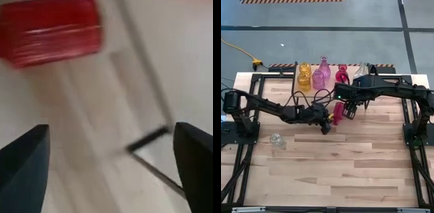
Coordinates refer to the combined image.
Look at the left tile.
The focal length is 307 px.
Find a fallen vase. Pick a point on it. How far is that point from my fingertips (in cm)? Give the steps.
Where the fingertips would meet: pixel (114, 136), depth ~ 10.9 cm
Fallen vase: pixel (33, 31), depth ~ 25.9 cm
Ahead = object depth - fingertip depth = 25.9 - 10.9 = 15.0 cm
Right of the fingertips ~ -5.4 cm
Down from the fingertips ~ -6.3 cm
Straight-line distance = sqrt(ahead**2 + right**2 + down**2) = sqrt(15.0**2 + (-5.4)**2 + (-6.3)**2) = 17.1 cm
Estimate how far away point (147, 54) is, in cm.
19.1
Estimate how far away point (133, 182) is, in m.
0.358
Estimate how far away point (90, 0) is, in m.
0.277
